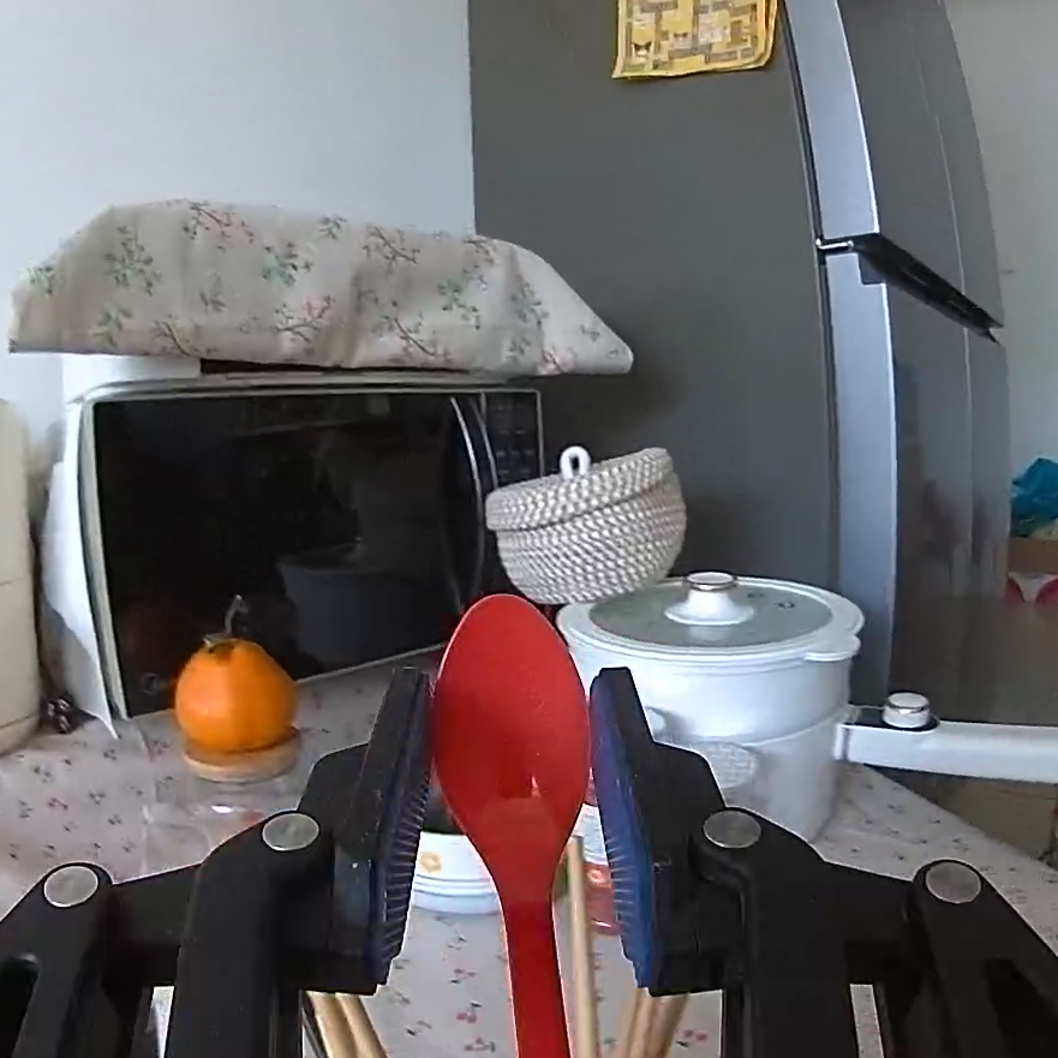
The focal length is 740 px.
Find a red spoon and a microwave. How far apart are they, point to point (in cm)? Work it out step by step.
Red spoon: at (507, 701), depth ≈ 12.7 cm
Microwave: at (293, 512), depth ≈ 59.3 cm
Gap in the image plane ≈ 18.4 cm
Depth gap = 59.3 − 12.7 = 46.6 cm
Total distance = √(gap in the image plane² + depth gap²) = √(18.4² + 46.6²) = 50.1 cm
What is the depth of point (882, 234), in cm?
65.9
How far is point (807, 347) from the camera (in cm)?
73.2
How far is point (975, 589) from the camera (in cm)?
105.3
